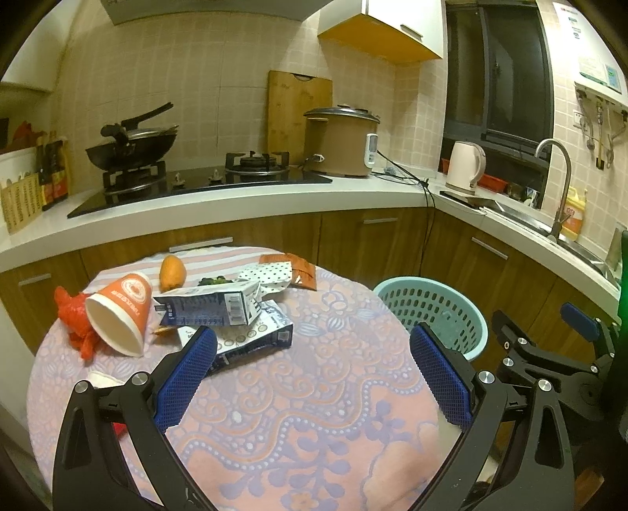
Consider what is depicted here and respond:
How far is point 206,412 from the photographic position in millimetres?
194

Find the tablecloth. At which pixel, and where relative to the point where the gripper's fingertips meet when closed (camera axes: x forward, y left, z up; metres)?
[306,412], offset (0.082, 0.007, -0.122)

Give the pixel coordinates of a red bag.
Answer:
(72,318)

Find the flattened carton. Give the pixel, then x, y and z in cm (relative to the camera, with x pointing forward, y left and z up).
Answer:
(251,337), at (25.2, 7.0, -8.6)

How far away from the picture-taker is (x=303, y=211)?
0.552m

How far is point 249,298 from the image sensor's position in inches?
10.05

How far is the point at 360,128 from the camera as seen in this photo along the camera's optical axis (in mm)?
695

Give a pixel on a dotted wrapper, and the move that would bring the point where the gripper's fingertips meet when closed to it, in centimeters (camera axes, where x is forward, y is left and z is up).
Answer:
(271, 277), offset (22.2, 6.3, 0.9)

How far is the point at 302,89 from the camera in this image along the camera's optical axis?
0.891m

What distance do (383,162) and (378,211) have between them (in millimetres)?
649

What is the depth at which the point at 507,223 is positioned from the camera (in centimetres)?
55.3

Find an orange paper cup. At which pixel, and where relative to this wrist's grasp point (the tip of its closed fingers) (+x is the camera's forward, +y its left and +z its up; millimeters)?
[119, 314], offset (74, 222, -28)

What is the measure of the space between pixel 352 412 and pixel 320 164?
725mm

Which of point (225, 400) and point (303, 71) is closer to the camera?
point (225, 400)

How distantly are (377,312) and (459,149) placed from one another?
0.979 meters

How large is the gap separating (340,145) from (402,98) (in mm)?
780

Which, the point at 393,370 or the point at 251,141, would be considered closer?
the point at 393,370

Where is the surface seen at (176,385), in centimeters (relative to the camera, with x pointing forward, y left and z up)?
(6.8, 4.9, -4.5)

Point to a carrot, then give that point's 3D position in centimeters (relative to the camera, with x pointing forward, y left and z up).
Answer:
(171, 271), at (34.6, 23.3, -1.9)

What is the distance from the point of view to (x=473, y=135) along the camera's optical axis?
1031 mm

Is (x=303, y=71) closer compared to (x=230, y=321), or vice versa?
(x=230, y=321)

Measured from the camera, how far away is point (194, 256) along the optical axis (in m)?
0.436

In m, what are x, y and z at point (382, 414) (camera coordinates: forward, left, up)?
(0.211, -0.073, -0.164)
